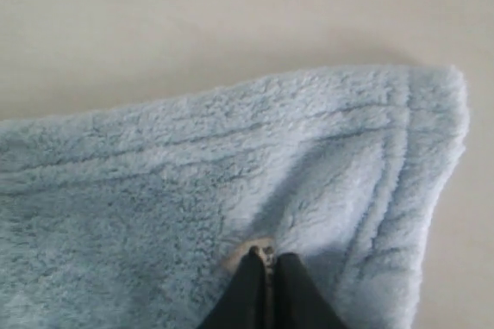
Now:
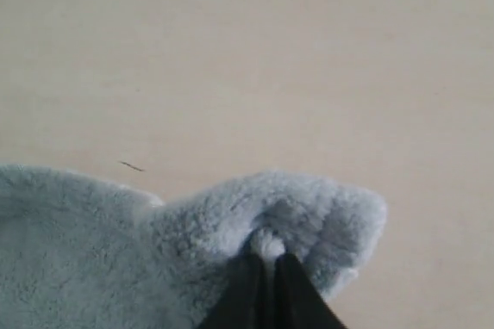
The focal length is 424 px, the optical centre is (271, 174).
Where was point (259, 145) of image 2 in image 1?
out of view
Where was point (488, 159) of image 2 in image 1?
out of view
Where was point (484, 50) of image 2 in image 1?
out of view
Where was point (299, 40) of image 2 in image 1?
out of view
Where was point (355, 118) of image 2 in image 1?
out of view
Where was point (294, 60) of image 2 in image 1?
out of view
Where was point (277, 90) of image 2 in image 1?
out of view
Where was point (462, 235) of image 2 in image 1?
out of view
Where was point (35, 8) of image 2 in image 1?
out of view
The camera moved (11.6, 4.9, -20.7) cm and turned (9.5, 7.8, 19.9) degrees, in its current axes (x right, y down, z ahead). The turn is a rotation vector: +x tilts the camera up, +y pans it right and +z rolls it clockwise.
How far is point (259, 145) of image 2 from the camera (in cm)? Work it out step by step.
In image 1: out of view, so can't triangulate
Depth ≈ 31.9 cm
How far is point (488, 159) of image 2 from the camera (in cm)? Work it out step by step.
In image 1: out of view, so can't triangulate
Depth ≈ 31.3 cm
